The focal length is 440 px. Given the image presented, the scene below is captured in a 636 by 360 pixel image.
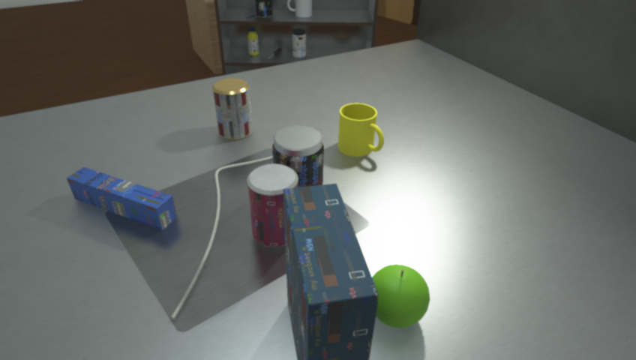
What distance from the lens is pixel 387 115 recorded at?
102.8 centimetres

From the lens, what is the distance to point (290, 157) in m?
0.70

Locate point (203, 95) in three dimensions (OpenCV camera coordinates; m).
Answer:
(-0.285, -0.210, 1.099)

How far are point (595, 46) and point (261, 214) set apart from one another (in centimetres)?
83.8

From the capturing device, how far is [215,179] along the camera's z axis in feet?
2.65

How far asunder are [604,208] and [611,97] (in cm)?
33.8

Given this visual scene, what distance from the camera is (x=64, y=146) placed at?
2.952 ft

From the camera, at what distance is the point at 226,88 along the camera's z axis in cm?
87.9

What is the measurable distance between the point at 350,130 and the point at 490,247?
1.096 feet

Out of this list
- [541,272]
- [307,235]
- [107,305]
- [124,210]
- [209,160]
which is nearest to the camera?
[307,235]

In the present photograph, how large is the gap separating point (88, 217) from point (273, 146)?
32.6 cm

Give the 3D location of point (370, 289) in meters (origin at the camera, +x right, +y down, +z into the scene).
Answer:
(0.044, 0.092, 0.368)

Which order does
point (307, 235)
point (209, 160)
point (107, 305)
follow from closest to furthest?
point (307, 235) → point (107, 305) → point (209, 160)

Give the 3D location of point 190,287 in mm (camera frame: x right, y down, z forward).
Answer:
(-176, 148, 606)

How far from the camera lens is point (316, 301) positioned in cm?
35.7

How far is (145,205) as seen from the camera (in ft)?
2.24

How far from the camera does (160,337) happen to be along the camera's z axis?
1.804 ft

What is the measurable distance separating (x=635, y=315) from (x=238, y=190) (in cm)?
62.2

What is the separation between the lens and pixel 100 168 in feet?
2.76

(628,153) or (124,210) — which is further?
(628,153)

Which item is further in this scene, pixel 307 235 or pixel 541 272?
pixel 541 272

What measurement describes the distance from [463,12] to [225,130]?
0.80 metres
